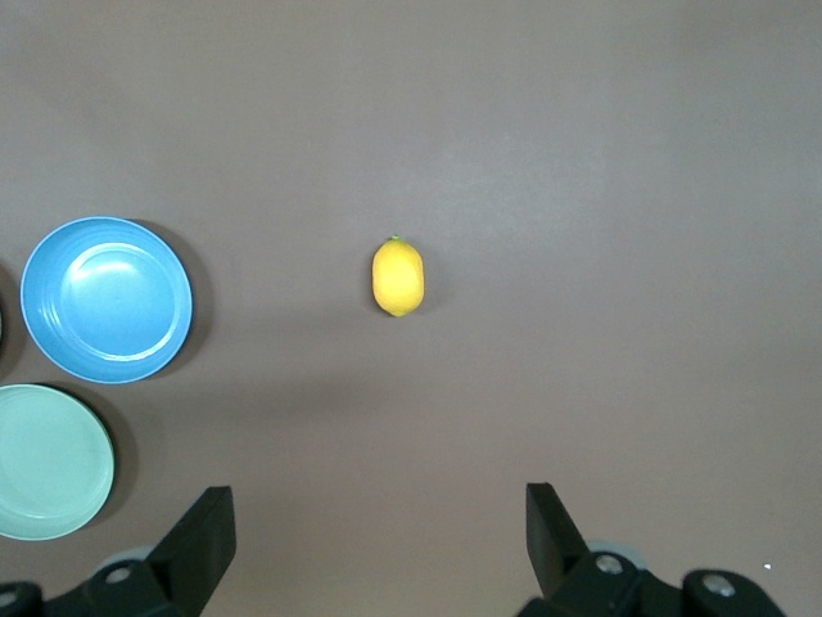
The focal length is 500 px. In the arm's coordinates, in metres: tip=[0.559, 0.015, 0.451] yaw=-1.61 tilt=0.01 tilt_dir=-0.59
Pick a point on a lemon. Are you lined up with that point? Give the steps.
Lemon: at (400, 275)
Where the gripper would land: (400, 318)
Gap right in the image ≈ 0.001 m
Gap up in the image ≈ 0.056 m
Image right, in the arm's axes = (cos(yaw), sin(yaw)) = (cos(-1.61), sin(-1.61)) = (-0.039, -0.999)
Image up, in the arm's axes = (-sin(yaw), cos(yaw)) = (0.999, -0.039)
Move = gap right × image right + gap up × image up = 0.001 × (-0.039, -0.999) + 0.056 × (0.999, -0.039) = (0.056, -0.003) m
Target = tip + move = (0.559, 0.015) + (0.056, -0.003) = (0.615, 0.012) m
Length of the move = √(0.056² + (-0.003)²) = 0.056 m
Lined up (within 0.02 m)? 0.056 ≥ 0.02, so no
